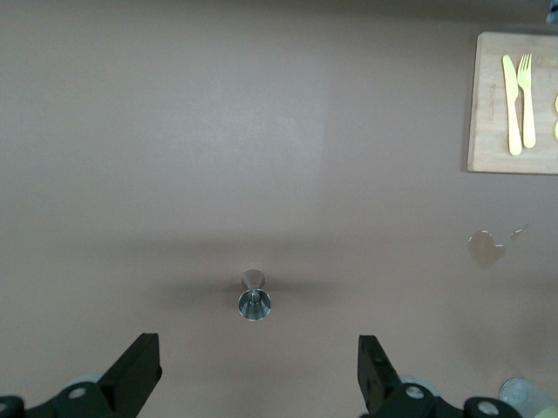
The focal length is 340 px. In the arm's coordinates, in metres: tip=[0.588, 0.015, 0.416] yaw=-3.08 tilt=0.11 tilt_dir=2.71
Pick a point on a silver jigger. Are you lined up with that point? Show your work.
Silver jigger: pixel (255, 302)
Spot straight below the gripper: (251, 214)
Error right in the image ≈ 0.000 m
Error up in the image ≈ -0.124 m
Image right, in the arm's axes = (cos(yaw), sin(yaw)) = (cos(-3.08), sin(-3.08)) = (-0.998, -0.062)
Image up, in the arm's axes = (-sin(yaw), cos(yaw)) = (0.062, -0.998)
Move = error right × image right + error up × image up = 0.000 × (-0.998, -0.062) + (-0.124) × (0.062, -0.998) = (-0.008, 0.124) m
Target = tip + move = (0.588, 0.015) + (-0.008, 0.124) = (0.580, 0.139) m
Length of the move = √((-0.008)² + 0.124²) = 0.124 m
Lined up (within 0.02 m)? 0.124 ≥ 0.02, so no
